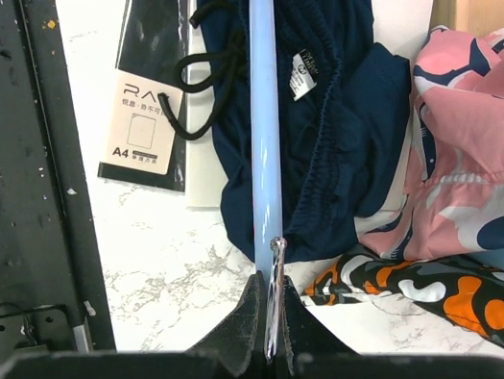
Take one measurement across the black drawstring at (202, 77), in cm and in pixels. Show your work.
Real span ≈ 4.8 cm
Edges: (178, 63), (231, 95)
Span in the image = √((231 - 178)² + (95 - 63)²) = 62 px
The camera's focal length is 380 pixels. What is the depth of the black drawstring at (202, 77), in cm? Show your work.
Depth = focal length · real span / span in the image = 380 · 4.8 / 62 = 29.4 cm
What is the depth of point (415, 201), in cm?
35.9
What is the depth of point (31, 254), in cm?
34.6
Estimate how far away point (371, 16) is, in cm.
34.0
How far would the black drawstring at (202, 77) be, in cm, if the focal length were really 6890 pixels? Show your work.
Depth = focal length · real span / span in the image = 6890 · 4.8 / 62 = 533.4 cm
